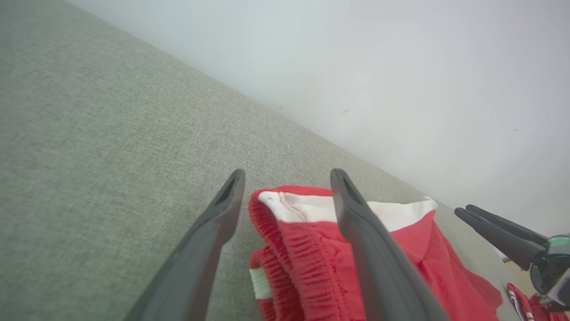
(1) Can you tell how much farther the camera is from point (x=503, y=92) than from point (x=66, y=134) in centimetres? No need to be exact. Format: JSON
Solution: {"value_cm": 31}
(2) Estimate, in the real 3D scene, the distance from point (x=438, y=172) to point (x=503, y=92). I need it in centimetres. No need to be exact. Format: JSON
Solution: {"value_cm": 24}
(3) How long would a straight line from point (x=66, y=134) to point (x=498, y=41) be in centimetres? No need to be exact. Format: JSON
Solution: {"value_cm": 60}
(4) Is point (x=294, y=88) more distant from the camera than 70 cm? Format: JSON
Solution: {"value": false}
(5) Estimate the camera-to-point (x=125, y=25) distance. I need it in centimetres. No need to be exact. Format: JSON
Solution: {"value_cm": 35}
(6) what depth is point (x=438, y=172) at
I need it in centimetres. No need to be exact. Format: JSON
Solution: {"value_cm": 59}
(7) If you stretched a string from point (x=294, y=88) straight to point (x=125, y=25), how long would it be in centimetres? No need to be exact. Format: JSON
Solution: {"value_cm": 31}
